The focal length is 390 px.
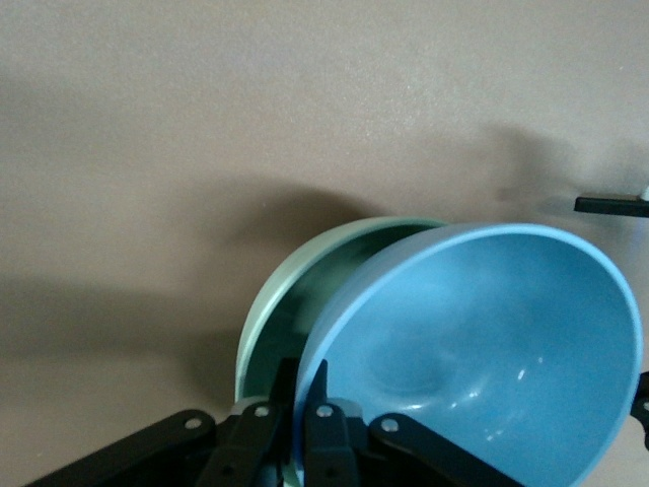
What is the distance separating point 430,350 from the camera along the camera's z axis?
0.19 m

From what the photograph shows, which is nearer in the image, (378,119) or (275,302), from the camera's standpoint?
(275,302)

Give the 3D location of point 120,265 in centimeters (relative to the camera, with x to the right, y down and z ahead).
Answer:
(-9.1, 0.8, 17.2)

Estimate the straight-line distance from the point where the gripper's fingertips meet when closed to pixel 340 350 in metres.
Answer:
0.03

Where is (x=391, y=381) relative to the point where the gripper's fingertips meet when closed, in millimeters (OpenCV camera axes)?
(42, 4, 28)

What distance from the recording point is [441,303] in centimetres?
18.3

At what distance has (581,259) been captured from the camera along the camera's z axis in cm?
14.3

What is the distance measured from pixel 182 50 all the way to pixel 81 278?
0.10m

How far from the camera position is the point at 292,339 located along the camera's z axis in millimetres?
192

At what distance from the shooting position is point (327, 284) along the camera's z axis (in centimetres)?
19.2

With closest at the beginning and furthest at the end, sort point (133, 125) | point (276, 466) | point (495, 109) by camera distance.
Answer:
point (276, 466), point (133, 125), point (495, 109)

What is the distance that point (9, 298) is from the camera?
163 mm

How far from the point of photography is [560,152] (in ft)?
0.73

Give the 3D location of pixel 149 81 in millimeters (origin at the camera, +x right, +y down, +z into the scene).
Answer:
(-70, -65, 153)

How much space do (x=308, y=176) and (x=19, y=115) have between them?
0.11m

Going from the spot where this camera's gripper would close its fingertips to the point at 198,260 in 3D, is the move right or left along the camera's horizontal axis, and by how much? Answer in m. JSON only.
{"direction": "left", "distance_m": 0.049}

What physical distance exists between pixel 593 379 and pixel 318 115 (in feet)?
0.53

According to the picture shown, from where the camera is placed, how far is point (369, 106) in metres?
0.18

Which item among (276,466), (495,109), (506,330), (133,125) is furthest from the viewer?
(495,109)

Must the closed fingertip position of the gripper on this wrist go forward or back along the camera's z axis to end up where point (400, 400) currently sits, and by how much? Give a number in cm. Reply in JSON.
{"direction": "forward", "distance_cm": 3.0}

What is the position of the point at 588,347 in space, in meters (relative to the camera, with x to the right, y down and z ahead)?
(0.108, 0.041, 0.161)

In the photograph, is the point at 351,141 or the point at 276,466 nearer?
the point at 276,466

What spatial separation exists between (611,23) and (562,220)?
10.7cm

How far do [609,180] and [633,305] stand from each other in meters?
0.13

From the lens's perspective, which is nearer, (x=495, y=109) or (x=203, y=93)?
(x=203, y=93)

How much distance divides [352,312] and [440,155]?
0.12 metres

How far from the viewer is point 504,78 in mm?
198
